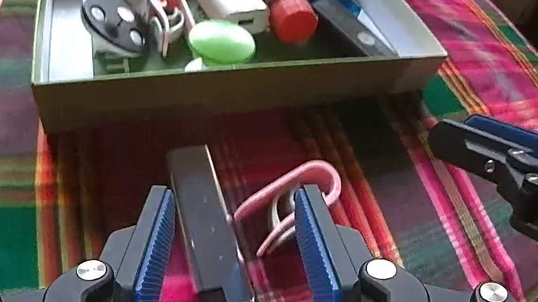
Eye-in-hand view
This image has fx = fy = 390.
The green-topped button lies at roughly 0.186 metres from the camera.
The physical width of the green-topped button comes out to 0.033 metres.
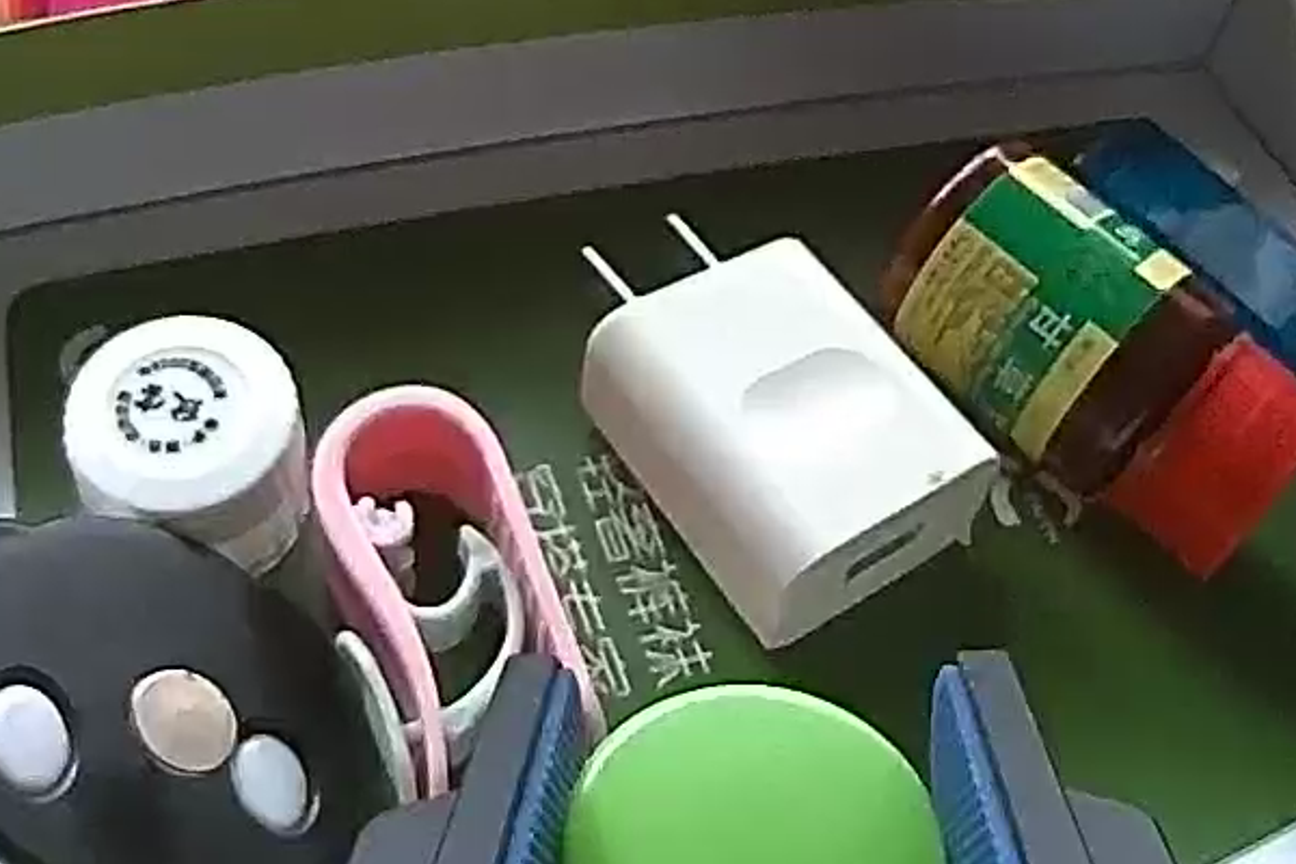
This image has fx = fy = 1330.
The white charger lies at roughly 0.149 metres from the camera.
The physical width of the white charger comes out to 0.043 metres.
